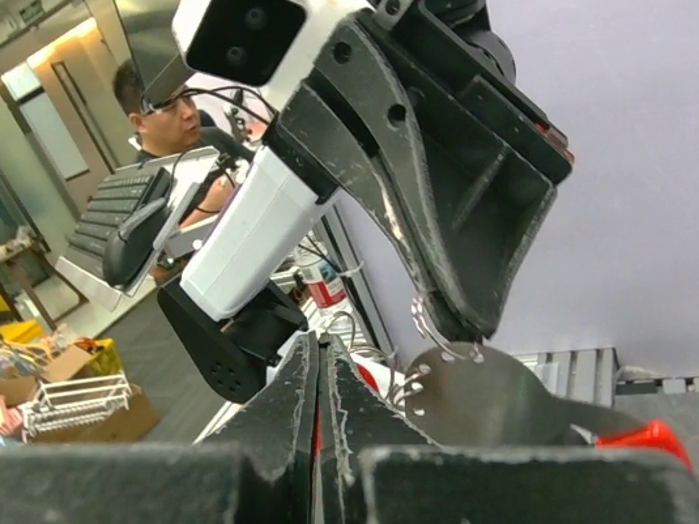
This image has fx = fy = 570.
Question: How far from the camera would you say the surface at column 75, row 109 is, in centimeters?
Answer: 466.9cm.

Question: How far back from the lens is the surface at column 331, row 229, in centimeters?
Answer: About 74.1cm.

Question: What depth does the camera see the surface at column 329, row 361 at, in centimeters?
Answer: Estimated at 12.1cm.

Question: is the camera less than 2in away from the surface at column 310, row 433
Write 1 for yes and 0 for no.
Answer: 0

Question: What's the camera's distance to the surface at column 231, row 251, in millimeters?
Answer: Depth: 427mm.

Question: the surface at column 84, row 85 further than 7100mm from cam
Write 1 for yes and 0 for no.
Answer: 0

